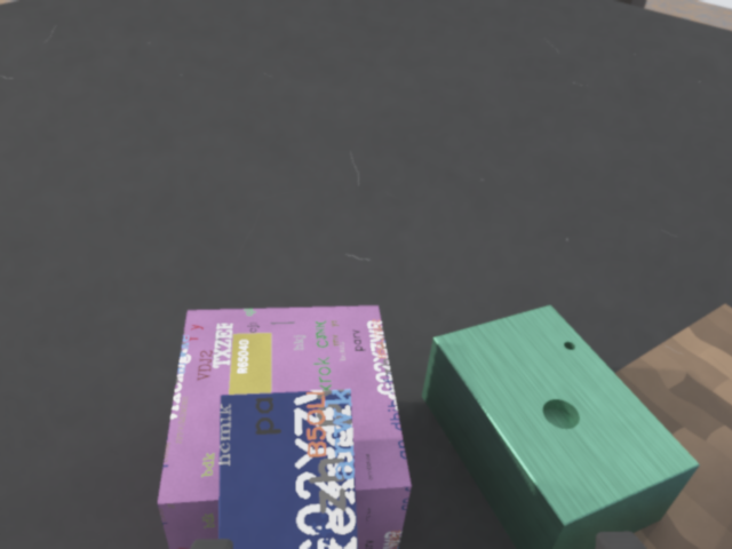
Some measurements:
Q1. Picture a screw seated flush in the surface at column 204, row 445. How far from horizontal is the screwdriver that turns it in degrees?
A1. 90

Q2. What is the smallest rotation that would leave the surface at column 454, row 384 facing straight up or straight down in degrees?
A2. 90

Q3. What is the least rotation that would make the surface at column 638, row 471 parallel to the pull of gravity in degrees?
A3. 90

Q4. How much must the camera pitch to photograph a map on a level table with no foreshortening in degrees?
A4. 50

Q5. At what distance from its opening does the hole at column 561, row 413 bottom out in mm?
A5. 6

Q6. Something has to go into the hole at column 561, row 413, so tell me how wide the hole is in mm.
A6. 15

